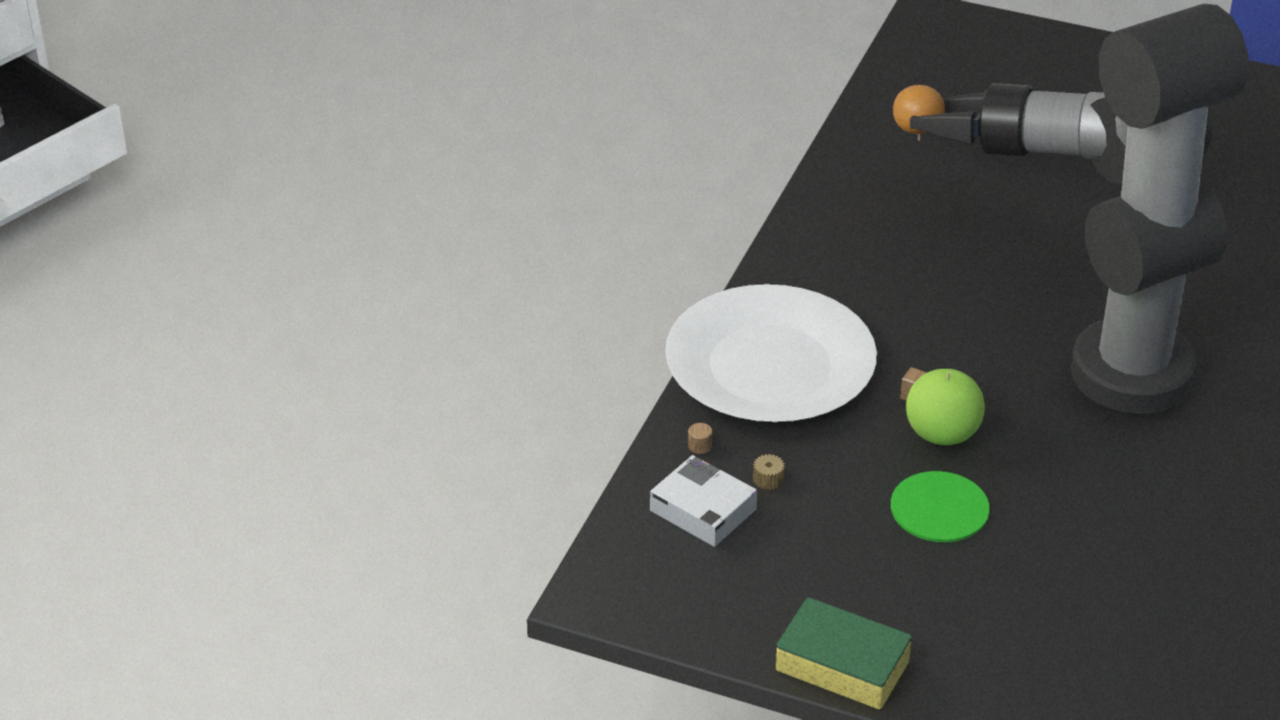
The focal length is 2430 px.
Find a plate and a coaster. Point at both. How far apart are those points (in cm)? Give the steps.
Plate: pixel (771, 352), depth ~ 271.1 cm
Coaster: pixel (940, 506), depth ~ 252.3 cm
Gap across the image ~ 23.0 cm
Depth gap = 271.1 - 252.3 = 18.8 cm
Straight-line distance = sqrt(gap across the image**2 + depth gap**2) = sqrt(23.0**2 + 18.8**2) = 29.7 cm
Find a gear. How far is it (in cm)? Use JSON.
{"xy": [768, 472], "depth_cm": 253.8}
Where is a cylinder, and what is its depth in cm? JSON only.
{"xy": [700, 438], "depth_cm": 257.6}
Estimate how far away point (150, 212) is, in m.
3.915
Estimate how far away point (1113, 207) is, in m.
2.512
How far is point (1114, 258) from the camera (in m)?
2.540
